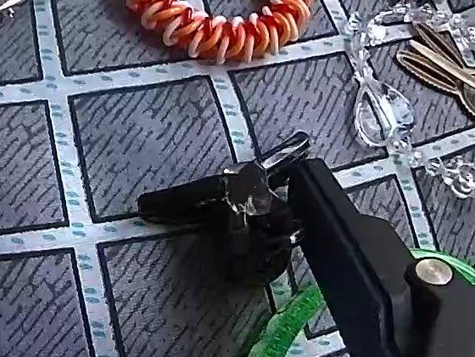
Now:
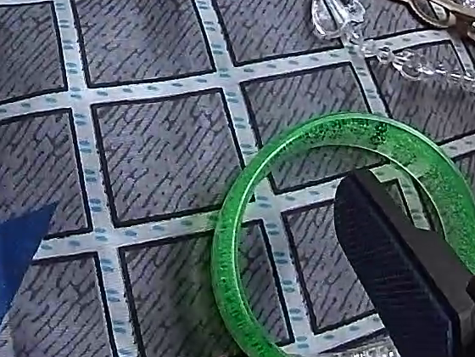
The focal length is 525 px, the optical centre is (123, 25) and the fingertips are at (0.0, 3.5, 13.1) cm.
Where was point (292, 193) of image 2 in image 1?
[326, 336]
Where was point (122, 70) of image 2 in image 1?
[133, 197]
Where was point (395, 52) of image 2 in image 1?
[444, 160]
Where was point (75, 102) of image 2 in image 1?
[78, 240]
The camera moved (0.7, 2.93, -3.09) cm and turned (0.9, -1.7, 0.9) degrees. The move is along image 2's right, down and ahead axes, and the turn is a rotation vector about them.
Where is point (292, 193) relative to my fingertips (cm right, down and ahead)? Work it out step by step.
Match in image 1: (326, 336)
Lens distortion: too large to triangulate
Depth ~ 12.9 cm
Right of the camera ~ 4.5 cm
Down from the camera ~ 4.4 cm
Offset = (right, down, depth) - fingertips = (4.5, 4.4, 12.9) - (0.0, 3.5, 13.1) = (4.5, 0.9, -0.2) cm
Is that point where the fingertips would close? maybe
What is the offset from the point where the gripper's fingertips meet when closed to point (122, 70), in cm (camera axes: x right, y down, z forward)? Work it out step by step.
Match in image 1: (133, 197)
Lens distortion: small
Corrected for the turn = (133, 197) rotated by (-0.9, 1.7, -0.9) degrees = (151, 206)
Shift in y = 206 - 70 = 136 px
Pixels from centre = 206 - 25 = 181 px
Depth = (focal length * move down - pixels from centre * move ahead) / shift = (525 * 2.93 - 181 * (-3.09)) / 136 = (1538.25 - (-559.29)) / 136 = 2097.54 / 136 = 15.4 cm
Right of the camera = (x - centre x) * depth / focal length = (122 - 123) * 15.4 / 525 = 0.0 cm
Down from the camera = (y - centre y) * depth / focal length = (70 - 25) * 15.4 / 525 = 1.3 cm
Offset = (right, down, depth) - fingertips = (0.0, 1.3, 15.4) - (0.0, 3.5, 13.1) = (0.0, -2.2, 2.3) cm
Is that point where the fingertips would close? no
